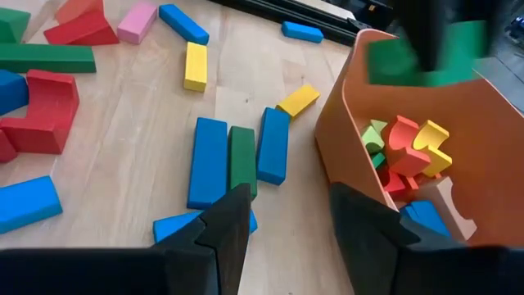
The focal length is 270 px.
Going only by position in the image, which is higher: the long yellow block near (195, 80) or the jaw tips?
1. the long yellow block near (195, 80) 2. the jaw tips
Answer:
1
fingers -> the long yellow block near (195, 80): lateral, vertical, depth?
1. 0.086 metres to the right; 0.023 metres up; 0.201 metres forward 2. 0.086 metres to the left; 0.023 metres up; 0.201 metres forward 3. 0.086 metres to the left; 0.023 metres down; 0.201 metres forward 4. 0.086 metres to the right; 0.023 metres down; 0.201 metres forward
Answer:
2
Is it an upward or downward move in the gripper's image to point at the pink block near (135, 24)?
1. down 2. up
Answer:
2
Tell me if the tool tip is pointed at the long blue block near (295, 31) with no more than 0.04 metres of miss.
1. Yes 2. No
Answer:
2
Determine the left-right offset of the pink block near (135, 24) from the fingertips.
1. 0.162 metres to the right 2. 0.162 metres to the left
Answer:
2
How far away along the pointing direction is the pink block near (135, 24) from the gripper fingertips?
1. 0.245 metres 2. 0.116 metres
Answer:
1
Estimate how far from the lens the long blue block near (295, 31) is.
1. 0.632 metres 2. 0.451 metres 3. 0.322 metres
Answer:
2
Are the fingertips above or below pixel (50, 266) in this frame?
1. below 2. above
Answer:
2
